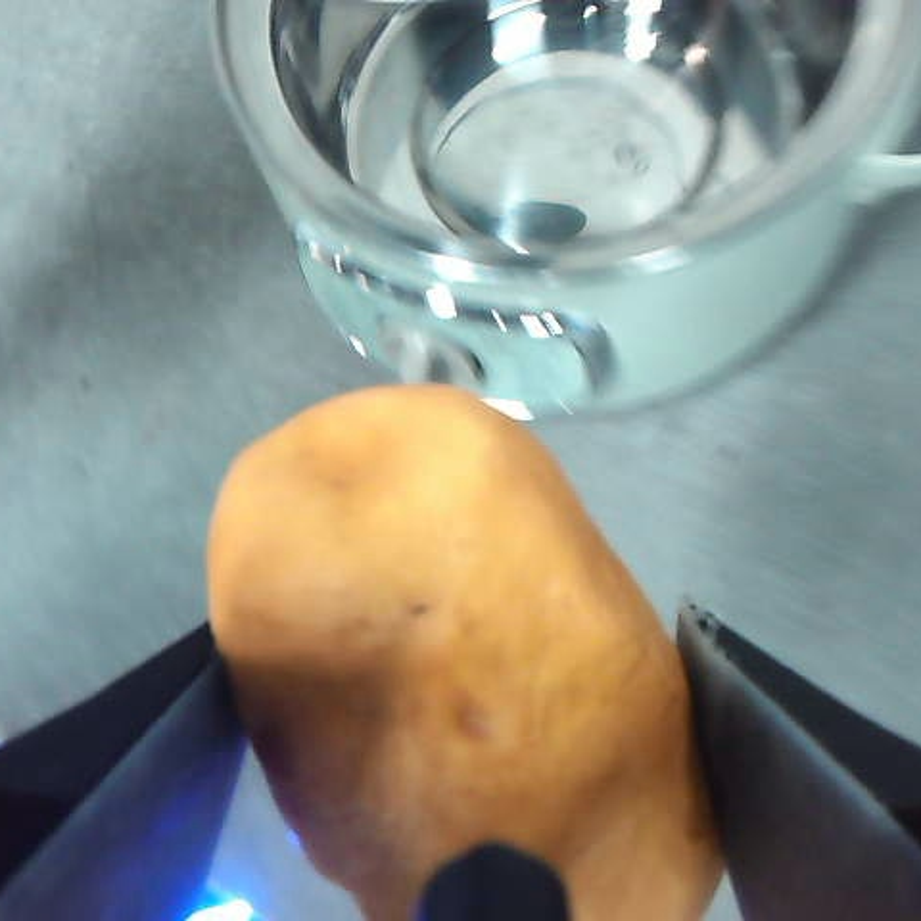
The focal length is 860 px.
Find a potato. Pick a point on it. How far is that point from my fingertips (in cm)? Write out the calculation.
Where the fingertips would meet: at (482, 624), depth: about 13.4 cm
Potato: at (459, 680), depth: about 9.3 cm
Ahead = object depth - fingertip depth = 9.3 - 13.4 = -4.1 cm
Right of the fingertips: about -0.2 cm
Down from the fingertips: about -0.2 cm
Distance = sqrt(ahead^2 + right^2 + down^2) = sqrt((-4.1)^2 + (-0.2)^2 + (-0.2)^2) = 4.1 cm
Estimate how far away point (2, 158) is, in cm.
46.3
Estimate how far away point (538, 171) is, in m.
0.394
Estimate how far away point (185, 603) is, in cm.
38.5
